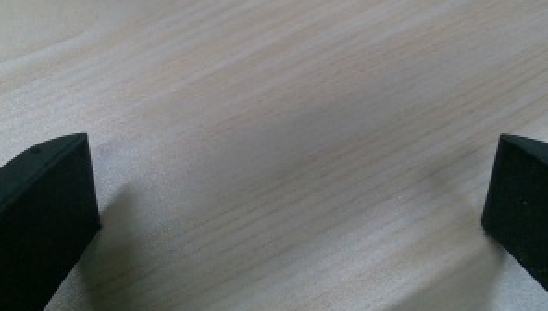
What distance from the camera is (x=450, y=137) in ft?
0.394

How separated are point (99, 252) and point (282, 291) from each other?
4.7 cm

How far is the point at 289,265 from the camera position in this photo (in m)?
0.103

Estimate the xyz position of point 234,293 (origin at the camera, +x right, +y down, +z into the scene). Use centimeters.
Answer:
(-1.0, 3.3, 10.0)

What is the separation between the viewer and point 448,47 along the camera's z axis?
0.133m

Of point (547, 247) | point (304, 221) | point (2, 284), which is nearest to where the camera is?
point (2, 284)

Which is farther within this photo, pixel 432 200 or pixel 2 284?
pixel 432 200

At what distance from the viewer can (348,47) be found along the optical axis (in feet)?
0.429

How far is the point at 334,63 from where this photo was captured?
12.8cm

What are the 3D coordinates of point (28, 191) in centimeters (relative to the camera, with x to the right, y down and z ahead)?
(-4.1, 0.6, 6.5)

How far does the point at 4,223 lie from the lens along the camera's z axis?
6.0cm

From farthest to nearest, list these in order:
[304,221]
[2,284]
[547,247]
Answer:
1. [304,221]
2. [547,247]
3. [2,284]

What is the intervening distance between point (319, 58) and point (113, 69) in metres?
0.065

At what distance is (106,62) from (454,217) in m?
0.112

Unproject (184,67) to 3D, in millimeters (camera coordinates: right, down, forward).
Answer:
(-28, -28, 124)

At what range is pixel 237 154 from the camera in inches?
4.48

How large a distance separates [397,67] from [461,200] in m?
0.045

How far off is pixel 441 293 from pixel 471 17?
0.093 metres

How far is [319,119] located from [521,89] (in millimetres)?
65

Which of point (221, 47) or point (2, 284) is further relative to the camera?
point (221, 47)

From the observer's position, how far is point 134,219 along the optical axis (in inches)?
4.13

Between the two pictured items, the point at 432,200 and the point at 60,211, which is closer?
the point at 60,211

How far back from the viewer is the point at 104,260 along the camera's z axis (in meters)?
0.101
